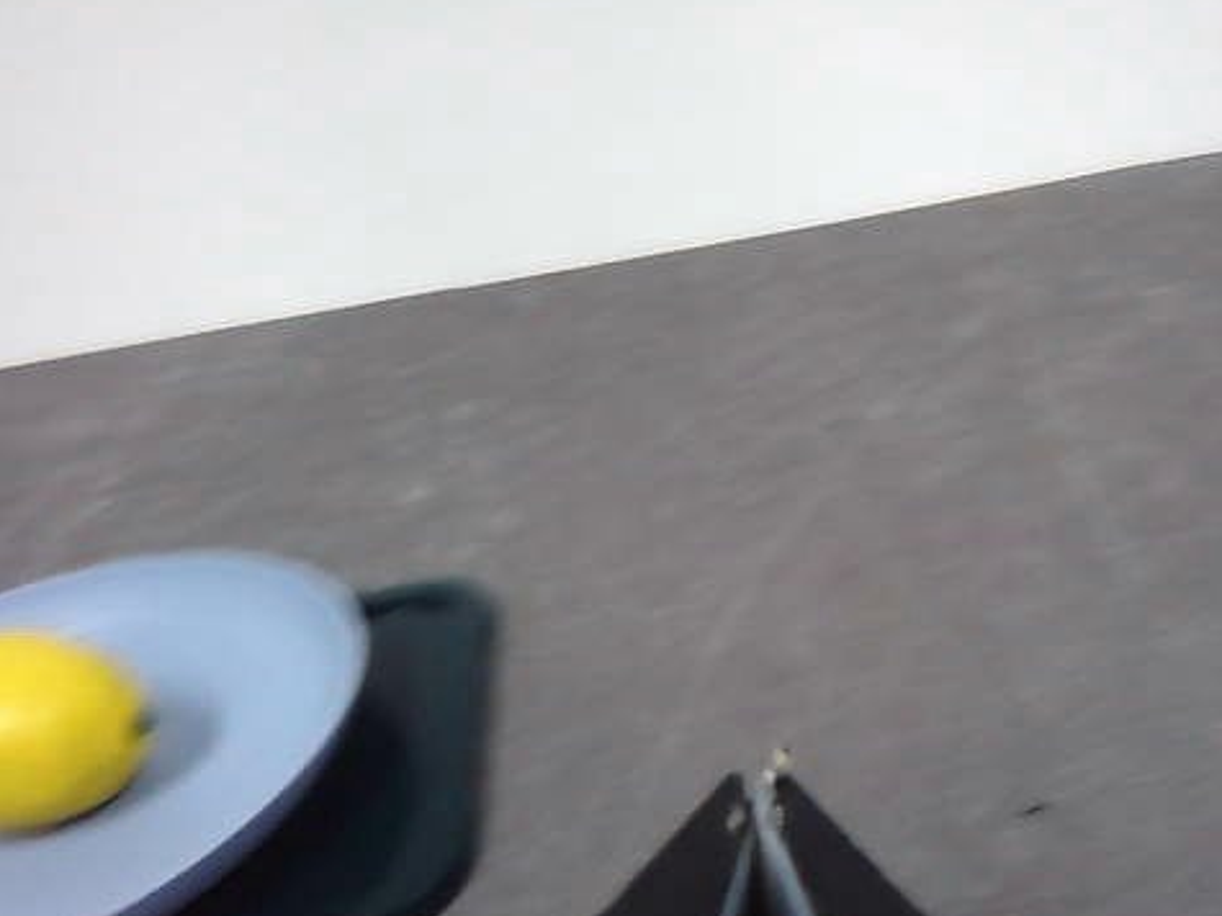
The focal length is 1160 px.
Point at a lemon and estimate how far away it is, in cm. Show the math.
Location: (29, 719)
Opposite edges: (28, 630), (34, 826)
Apparent span = sqrt((34 - 28)^2 + (826 - 630)^2) = 196 px
Physical span: about 5.4 cm
Distance from the camera = focal length * physical span / apparent span = 1160 * 5.4 / 196 = 32.0 cm
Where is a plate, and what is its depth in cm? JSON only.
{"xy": [248, 647], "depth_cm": 39.3}
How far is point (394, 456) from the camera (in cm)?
54.7
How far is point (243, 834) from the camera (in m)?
0.296
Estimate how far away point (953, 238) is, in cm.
72.2
